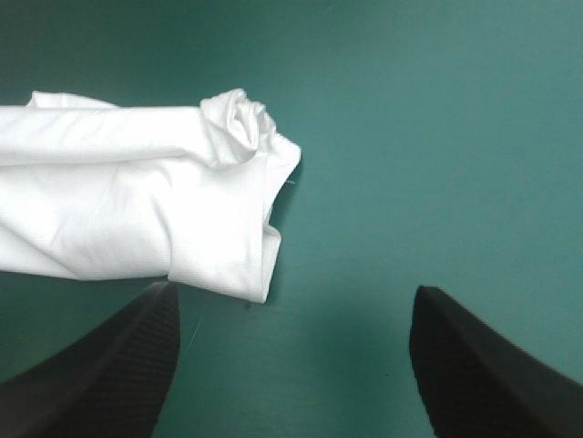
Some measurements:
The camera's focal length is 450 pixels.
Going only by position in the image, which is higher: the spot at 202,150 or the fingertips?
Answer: The spot at 202,150
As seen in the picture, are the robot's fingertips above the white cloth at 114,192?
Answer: No
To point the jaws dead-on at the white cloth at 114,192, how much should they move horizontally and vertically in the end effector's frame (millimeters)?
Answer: Left 125 millimeters; down 34 millimeters
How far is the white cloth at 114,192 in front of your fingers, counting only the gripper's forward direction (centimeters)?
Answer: About 19.2 centimeters
